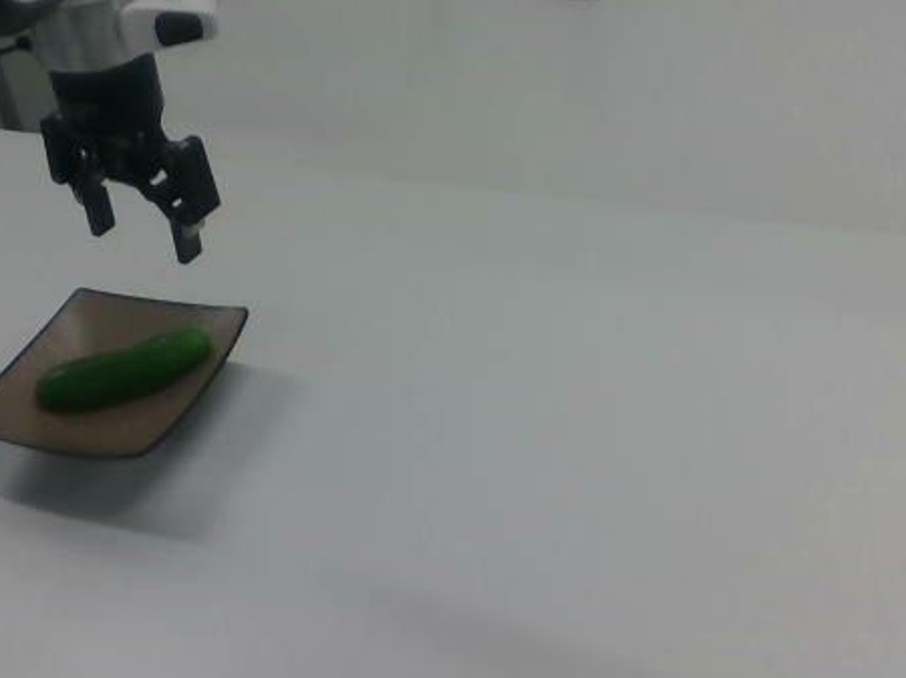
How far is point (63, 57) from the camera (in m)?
0.82
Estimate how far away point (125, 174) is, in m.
0.89
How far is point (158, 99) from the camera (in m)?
0.87
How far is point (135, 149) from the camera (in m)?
0.88
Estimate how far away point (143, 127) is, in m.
0.86
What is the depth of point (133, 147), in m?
0.88
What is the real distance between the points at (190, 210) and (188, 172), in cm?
2.9
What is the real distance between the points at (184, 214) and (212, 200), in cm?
2.4
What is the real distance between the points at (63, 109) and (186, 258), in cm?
14.4
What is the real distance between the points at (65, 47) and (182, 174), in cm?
11.9
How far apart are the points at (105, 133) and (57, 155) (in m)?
0.10
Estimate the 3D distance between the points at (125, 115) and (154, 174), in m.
0.06
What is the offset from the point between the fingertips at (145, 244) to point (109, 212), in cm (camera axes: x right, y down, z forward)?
-3.2, -2.5, 2.1
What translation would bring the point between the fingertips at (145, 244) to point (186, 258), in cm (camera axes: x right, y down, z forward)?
3.5, 1.0, -3.5
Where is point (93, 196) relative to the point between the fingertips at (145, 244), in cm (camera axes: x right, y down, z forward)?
-4.1, -3.8, 0.2
